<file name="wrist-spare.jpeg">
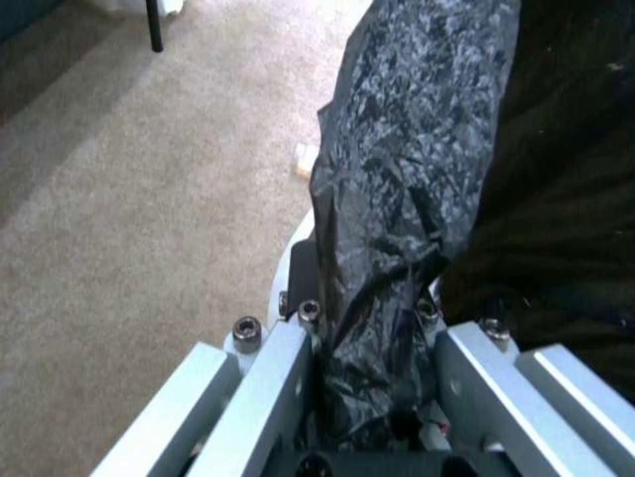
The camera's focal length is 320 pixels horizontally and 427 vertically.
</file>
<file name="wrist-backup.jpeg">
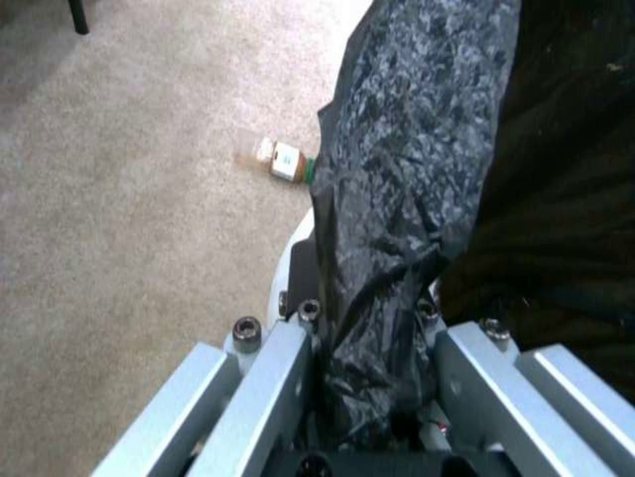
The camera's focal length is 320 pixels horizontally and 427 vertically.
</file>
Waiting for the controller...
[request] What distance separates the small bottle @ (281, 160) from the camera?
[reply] 25.1 inches.
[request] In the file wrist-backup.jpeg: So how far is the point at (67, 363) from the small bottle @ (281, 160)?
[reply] 16.2 inches.
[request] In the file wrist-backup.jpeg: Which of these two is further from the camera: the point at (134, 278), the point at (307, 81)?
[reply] The point at (307, 81).
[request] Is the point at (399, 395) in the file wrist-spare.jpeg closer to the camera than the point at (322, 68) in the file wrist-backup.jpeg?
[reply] Yes.
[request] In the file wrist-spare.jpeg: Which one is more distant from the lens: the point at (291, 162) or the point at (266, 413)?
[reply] The point at (291, 162).
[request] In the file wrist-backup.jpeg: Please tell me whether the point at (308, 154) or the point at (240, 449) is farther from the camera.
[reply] The point at (308, 154).
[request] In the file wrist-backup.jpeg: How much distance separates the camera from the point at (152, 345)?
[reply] 18.0 inches.
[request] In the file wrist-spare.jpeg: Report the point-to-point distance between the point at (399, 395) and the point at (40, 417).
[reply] 19.2 inches.
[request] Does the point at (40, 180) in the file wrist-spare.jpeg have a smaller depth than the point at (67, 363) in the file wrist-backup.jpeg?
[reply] No.
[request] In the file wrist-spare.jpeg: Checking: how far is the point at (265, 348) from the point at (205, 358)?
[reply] 0.6 inches.
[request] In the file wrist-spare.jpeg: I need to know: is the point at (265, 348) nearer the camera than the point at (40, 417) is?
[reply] Yes.
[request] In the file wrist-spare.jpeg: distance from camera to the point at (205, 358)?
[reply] 3.2 inches.
